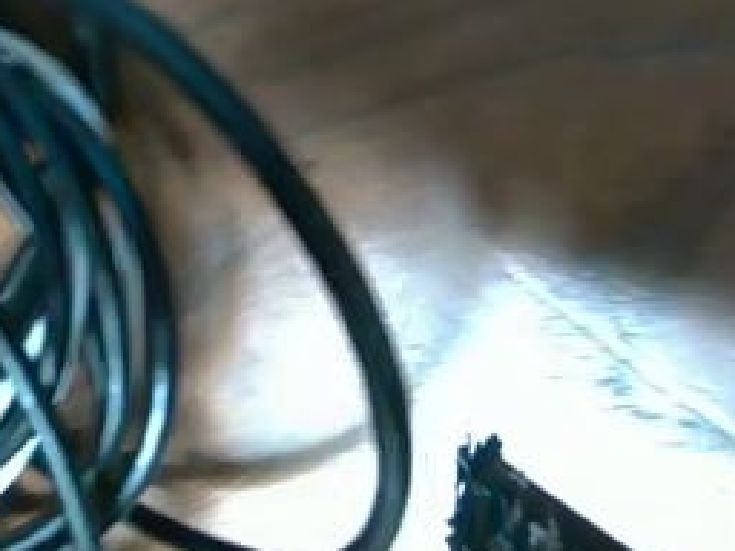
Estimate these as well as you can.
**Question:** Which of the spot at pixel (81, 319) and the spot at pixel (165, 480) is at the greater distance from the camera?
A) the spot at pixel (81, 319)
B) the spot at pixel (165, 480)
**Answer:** B

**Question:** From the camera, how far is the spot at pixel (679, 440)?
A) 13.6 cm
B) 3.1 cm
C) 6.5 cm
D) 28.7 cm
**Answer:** A

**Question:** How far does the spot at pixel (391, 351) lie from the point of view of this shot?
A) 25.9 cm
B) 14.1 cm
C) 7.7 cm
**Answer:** B

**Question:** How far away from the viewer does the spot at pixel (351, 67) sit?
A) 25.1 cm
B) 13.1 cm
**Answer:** B

